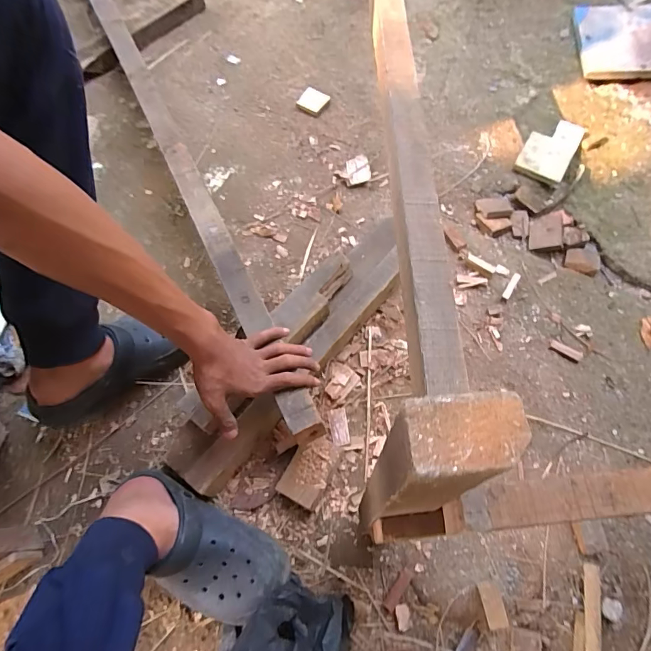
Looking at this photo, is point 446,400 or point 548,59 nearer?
point 446,400

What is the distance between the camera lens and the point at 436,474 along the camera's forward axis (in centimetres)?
17.9

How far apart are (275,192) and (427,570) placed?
28.74 inches

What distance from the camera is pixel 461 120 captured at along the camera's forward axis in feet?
3.155

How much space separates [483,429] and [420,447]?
0.032 m

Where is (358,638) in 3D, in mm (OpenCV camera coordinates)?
(47, 430, 541)

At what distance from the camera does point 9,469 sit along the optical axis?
674mm

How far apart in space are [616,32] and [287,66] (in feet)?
2.653

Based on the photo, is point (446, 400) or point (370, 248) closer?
point (446, 400)

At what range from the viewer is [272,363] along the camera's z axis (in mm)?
543

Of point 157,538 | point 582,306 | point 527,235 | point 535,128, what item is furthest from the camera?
point 535,128

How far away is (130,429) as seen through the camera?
0.689 meters

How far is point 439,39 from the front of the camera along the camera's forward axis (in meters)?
1.083

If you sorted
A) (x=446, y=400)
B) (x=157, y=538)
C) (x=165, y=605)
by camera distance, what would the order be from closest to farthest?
(x=446, y=400) → (x=157, y=538) → (x=165, y=605)

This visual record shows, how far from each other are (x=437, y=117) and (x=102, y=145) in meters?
0.716

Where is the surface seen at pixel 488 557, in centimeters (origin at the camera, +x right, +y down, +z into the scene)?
(23.6, 33.4, 55.9)

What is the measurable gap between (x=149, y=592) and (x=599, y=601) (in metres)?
0.621

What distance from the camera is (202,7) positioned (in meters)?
1.127

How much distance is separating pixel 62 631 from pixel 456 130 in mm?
1053

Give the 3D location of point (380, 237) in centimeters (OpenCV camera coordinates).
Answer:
(10.5, -15.6, 77.7)

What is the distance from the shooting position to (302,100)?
993 mm

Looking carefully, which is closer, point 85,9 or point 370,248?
point 370,248

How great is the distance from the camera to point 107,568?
0.455m
